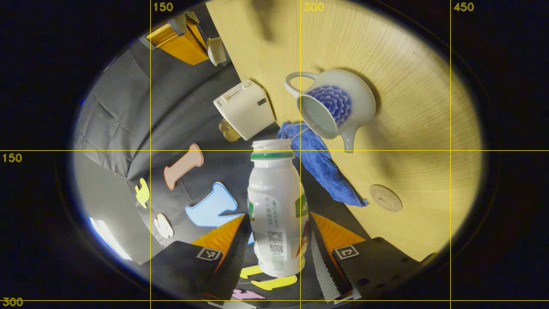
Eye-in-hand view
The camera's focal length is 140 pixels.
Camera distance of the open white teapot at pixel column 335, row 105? roughly 8.9 cm
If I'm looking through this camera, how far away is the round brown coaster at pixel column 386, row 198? roughly 19.3 cm
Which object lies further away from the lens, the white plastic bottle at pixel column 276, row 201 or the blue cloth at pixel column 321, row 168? the blue cloth
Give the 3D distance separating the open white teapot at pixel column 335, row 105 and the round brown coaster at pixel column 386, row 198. roughly 24.8 cm
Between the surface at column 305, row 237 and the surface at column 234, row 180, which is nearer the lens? the surface at column 305, row 237
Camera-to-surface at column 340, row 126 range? roughly 9.9 cm
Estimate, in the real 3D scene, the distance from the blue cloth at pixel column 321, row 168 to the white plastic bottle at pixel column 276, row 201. roughly 29.5 cm
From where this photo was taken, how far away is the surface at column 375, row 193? roughly 22.4 cm
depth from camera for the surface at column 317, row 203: roughly 51.6 cm
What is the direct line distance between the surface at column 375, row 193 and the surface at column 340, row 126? roughly 23.4 cm
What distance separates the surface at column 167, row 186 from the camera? roughly 60.9 cm
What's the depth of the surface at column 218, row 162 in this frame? roughly 58.5 cm
